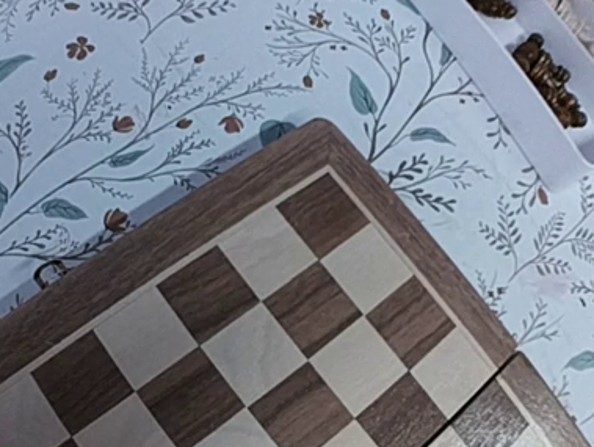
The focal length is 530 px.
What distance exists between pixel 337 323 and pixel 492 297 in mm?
97

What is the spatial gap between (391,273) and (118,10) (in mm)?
217

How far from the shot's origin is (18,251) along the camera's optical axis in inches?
8.78

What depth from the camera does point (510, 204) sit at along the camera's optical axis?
0.29 m

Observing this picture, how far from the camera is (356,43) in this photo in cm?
31.0

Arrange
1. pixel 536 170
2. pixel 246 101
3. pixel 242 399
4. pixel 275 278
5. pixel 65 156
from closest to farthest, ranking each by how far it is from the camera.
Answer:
pixel 242 399
pixel 275 278
pixel 65 156
pixel 246 101
pixel 536 170

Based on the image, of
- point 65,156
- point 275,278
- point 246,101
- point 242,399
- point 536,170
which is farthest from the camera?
point 536,170

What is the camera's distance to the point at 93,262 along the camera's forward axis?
0.670 ft

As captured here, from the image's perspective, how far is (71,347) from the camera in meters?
0.19

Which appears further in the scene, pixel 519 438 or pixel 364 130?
pixel 364 130

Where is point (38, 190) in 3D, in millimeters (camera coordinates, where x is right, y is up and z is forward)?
(-124, 17, 236)

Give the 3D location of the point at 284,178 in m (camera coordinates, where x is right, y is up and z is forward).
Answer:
(-0.006, 0.020, 0.235)

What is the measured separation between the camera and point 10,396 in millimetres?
176

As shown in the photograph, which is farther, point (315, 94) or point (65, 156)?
point (315, 94)

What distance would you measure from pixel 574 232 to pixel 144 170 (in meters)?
0.24

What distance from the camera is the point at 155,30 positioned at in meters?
0.29

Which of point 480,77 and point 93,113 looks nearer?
point 93,113

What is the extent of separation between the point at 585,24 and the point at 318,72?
0.24 meters

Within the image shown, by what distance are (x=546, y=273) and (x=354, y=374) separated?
137 mm

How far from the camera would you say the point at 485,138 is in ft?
0.99

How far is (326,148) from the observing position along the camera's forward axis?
0.25 metres

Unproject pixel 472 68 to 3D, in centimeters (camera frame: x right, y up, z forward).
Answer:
(11.0, 9.8, 31.4)

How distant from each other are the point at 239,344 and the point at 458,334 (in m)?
0.10
